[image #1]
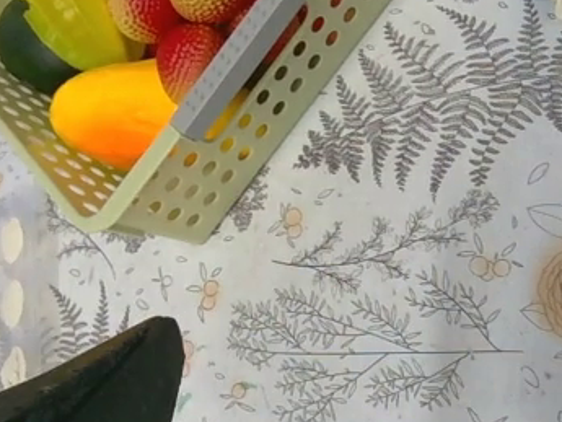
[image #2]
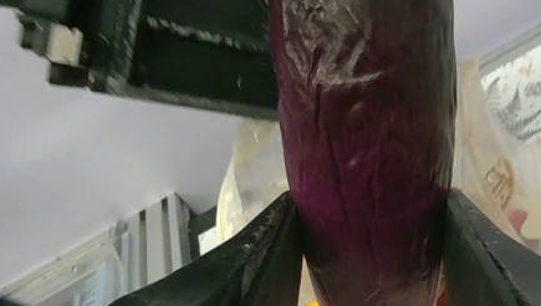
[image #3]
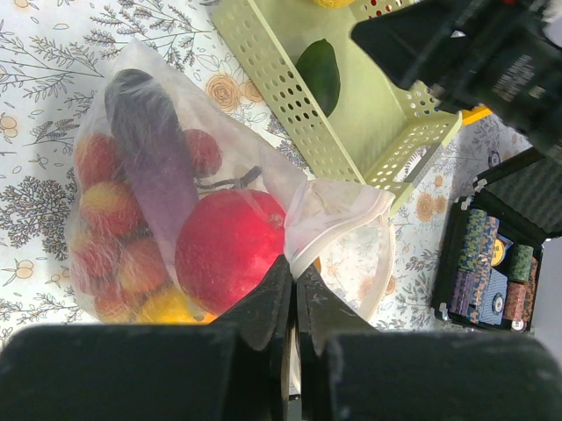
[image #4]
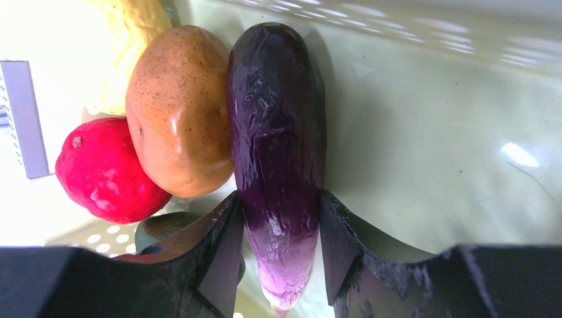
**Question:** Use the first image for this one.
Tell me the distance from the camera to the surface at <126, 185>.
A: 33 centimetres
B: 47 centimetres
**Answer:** A: 33 centimetres

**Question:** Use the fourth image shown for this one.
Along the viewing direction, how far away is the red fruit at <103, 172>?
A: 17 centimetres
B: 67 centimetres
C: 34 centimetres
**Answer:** A: 17 centimetres

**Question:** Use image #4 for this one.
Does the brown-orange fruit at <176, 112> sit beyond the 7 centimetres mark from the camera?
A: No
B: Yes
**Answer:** B: Yes

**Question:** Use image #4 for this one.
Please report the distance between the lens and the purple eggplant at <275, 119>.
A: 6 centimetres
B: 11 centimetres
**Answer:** B: 11 centimetres

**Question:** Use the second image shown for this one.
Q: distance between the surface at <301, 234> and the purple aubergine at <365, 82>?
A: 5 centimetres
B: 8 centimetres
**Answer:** A: 5 centimetres

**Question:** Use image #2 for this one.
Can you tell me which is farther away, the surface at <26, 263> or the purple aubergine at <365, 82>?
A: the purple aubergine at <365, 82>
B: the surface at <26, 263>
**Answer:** B: the surface at <26, 263>

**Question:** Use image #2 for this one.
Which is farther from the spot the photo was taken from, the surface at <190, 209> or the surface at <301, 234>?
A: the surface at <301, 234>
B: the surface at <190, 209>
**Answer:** B: the surface at <190, 209>

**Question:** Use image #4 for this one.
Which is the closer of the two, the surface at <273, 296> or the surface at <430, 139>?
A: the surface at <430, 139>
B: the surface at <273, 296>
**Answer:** A: the surface at <430, 139>

